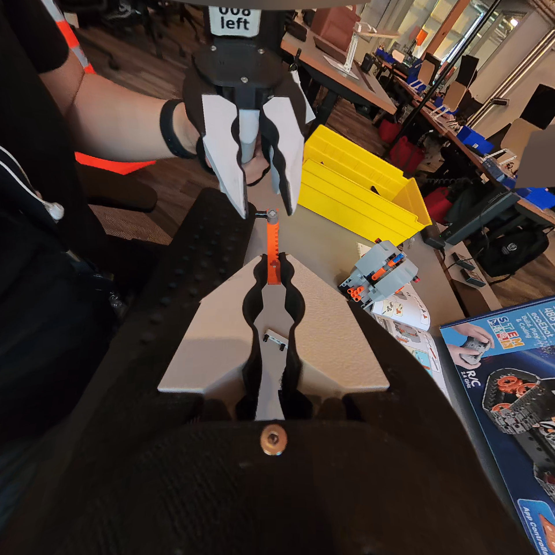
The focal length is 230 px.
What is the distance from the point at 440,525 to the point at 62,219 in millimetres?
305

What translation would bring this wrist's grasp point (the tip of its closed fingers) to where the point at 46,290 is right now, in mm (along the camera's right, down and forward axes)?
(-197, 24, 47)

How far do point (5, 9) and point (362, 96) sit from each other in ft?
5.277

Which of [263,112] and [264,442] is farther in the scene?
[263,112]

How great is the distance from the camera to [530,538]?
0.255 metres

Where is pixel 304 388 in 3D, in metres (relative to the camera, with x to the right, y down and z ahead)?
(0.008, 0.034, 0.072)

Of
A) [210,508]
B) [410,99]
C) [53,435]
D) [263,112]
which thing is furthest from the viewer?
[410,99]

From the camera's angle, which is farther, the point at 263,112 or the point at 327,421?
the point at 263,112

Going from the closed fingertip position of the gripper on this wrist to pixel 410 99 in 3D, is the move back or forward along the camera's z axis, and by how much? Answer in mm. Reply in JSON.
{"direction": "forward", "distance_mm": 3315}

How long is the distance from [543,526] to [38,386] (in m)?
0.531

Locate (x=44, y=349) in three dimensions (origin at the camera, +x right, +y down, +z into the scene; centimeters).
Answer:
(-20.4, 6.3, 20.4)

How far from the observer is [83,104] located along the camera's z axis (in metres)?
0.303

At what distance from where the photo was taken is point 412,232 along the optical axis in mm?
491

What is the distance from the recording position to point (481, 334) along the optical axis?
366 millimetres

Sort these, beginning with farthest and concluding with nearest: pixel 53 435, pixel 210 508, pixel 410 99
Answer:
1. pixel 410 99
2. pixel 53 435
3. pixel 210 508

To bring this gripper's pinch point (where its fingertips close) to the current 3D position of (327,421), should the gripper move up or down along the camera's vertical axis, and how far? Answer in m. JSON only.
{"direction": "down", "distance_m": 0.048}

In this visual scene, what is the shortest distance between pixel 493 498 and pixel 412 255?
24.32 inches

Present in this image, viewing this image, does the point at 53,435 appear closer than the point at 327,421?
No

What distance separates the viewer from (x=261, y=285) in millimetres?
122

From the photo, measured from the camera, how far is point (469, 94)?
3243 millimetres

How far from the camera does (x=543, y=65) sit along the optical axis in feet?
15.376

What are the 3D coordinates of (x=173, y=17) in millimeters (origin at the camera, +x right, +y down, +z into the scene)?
(-1504, -3747, 3352)

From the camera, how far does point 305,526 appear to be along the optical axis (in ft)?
0.129

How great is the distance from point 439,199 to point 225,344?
326.2 cm

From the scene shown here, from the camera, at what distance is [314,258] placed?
1.401ft

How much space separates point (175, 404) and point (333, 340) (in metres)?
0.050

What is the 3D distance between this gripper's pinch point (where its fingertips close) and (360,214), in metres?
0.397
